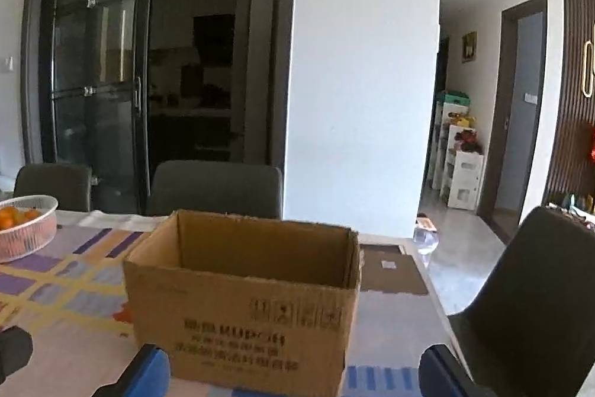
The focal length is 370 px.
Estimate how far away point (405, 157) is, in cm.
143.5
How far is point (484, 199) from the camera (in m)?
3.28
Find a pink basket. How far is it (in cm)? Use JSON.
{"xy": [23, 239], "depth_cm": 60.0}
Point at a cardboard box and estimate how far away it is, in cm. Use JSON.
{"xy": [244, 301], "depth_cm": 32.0}
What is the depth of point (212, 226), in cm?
45.1
